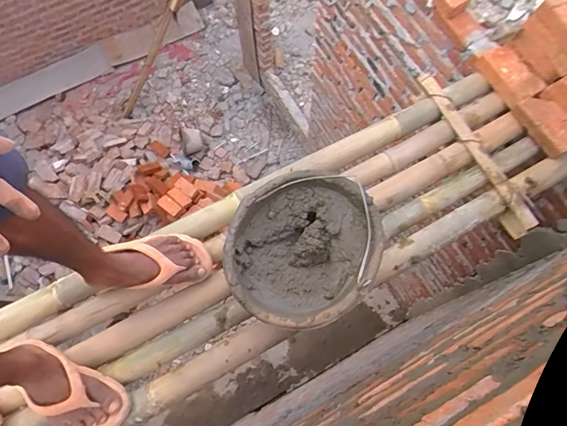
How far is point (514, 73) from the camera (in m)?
1.020
